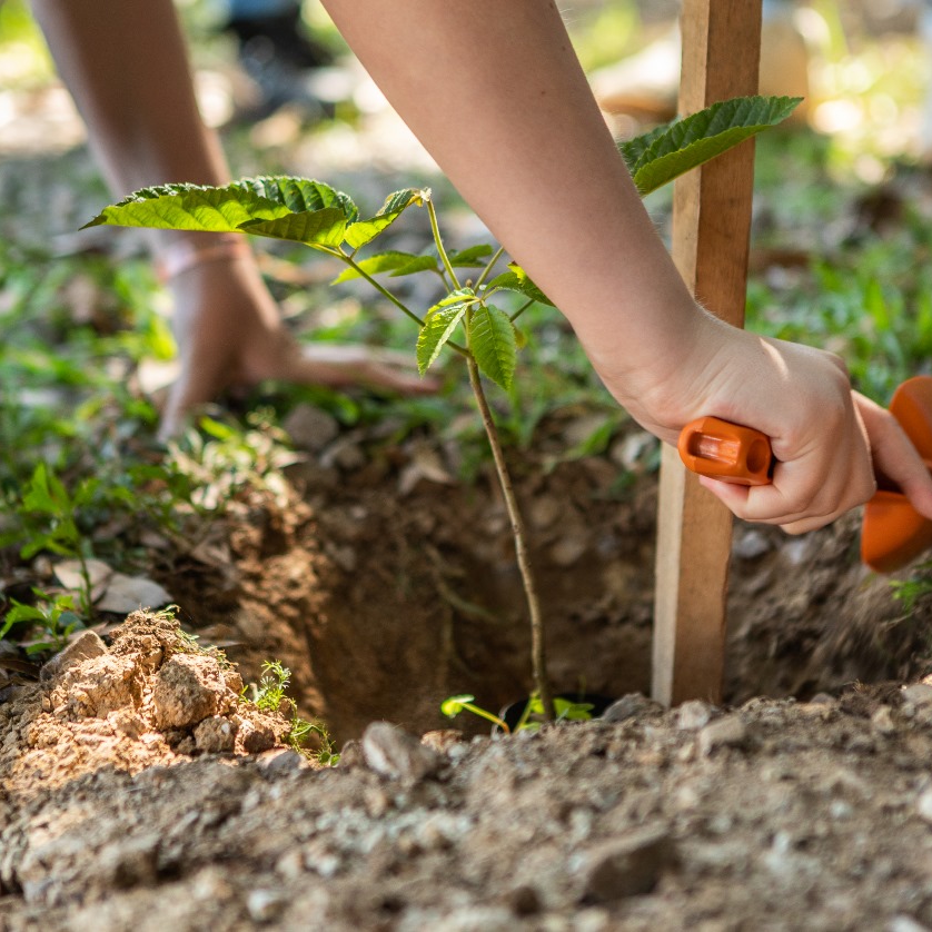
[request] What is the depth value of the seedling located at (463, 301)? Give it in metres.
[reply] 0.86 metres
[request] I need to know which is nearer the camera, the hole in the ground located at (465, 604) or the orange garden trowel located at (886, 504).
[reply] the orange garden trowel
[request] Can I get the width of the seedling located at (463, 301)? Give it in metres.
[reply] 0.35 metres
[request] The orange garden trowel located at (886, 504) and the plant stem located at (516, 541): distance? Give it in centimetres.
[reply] 21 centimetres
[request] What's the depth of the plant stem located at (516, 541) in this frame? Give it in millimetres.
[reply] 968 millimetres
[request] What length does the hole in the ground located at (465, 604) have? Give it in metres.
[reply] 0.46 metres
